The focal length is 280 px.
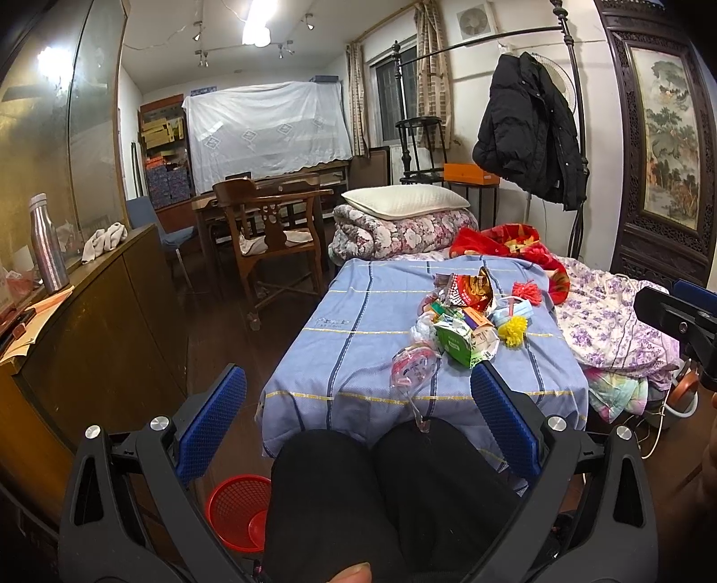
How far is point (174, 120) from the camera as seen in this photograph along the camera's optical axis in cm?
222.5

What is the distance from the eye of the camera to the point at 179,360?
37.47 inches

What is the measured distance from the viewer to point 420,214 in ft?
4.564

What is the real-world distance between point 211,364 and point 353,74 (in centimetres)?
318.7

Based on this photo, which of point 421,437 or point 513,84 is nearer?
point 421,437

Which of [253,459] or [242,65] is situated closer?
[253,459]

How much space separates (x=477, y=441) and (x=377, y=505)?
0.198m

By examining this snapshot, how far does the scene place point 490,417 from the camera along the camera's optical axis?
0.289ft

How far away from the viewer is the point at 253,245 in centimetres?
121.5

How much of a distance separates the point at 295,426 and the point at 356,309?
0.263 meters

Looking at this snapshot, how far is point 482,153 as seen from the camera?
3.239ft

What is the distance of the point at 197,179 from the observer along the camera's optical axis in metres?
2.513

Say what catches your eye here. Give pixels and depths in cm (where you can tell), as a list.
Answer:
- blue checked cloth (359, 359): 41.9 cm
- red pompom (531, 290): 49.6 cm
- clear plastic wrapper (412, 368)
- metal bottle (47, 245)
- red snack bag (471, 287): 41.3 cm
- blue face mask (516, 312): 42.9 cm

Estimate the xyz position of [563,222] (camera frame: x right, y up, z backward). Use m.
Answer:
(1.171, 0.373, -1.248)

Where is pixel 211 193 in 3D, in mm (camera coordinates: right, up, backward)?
(-947, 594, -1504)

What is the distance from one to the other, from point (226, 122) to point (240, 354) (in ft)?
8.753

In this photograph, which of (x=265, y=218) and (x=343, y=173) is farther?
(x=343, y=173)

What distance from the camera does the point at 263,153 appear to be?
9.158 feet
